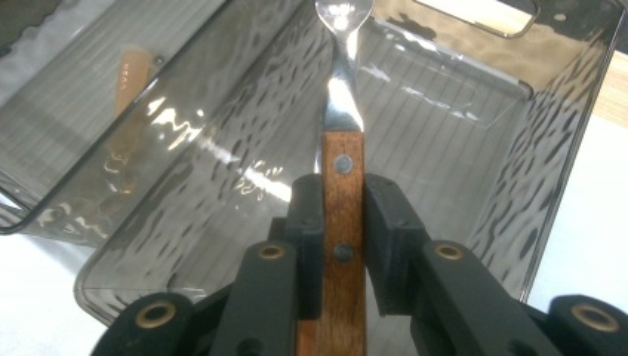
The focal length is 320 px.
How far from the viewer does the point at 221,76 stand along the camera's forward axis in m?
0.201

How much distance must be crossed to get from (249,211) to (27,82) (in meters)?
0.203

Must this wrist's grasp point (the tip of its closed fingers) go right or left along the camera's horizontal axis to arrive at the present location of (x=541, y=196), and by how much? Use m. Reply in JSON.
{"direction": "right", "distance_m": 0.096}

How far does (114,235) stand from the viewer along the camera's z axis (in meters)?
0.129

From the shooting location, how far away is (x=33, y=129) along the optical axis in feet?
0.759

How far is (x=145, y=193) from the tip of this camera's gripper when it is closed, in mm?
82

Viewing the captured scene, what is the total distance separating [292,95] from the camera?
0.736 ft

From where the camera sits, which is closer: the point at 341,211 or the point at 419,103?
the point at 341,211

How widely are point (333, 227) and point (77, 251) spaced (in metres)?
0.200

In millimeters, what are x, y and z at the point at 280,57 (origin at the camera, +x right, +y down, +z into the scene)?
(-18, -67, 179)

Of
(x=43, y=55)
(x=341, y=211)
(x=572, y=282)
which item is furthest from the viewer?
(x=43, y=55)

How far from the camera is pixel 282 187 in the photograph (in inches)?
8.50

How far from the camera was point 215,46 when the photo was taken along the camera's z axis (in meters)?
0.181

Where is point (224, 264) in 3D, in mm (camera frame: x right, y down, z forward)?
(-55, 54, 199)

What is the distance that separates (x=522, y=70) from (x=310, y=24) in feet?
0.527

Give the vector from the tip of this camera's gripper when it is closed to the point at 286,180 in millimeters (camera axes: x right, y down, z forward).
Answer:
(-27, -5, 105)

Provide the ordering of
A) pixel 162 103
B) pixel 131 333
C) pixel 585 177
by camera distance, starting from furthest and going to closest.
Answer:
pixel 585 177, pixel 162 103, pixel 131 333

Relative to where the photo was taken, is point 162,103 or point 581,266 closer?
point 162,103

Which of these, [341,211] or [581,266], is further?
[581,266]

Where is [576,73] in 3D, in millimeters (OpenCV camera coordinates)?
(157, -62, 190)

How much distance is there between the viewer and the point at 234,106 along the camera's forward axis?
0.161 m

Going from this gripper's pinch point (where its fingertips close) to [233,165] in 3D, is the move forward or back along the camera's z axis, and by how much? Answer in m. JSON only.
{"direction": "forward", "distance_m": 0.081}

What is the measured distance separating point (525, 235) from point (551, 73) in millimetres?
146

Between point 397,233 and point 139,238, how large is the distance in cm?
12.1

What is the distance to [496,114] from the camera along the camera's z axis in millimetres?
234

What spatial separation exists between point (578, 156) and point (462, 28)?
0.401ft

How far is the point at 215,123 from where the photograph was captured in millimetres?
153
